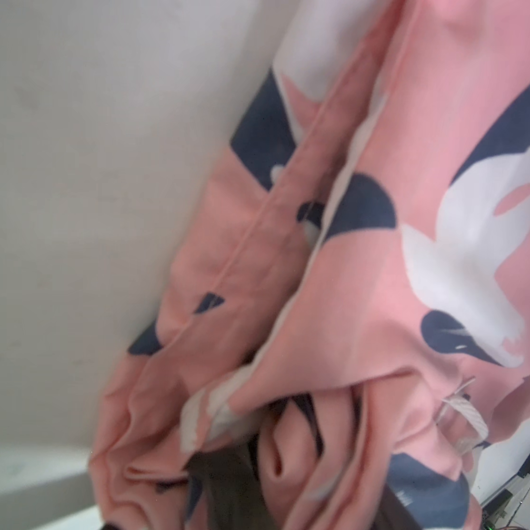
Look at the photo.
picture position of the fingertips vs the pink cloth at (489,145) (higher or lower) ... lower
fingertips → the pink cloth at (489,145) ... 9.9 cm
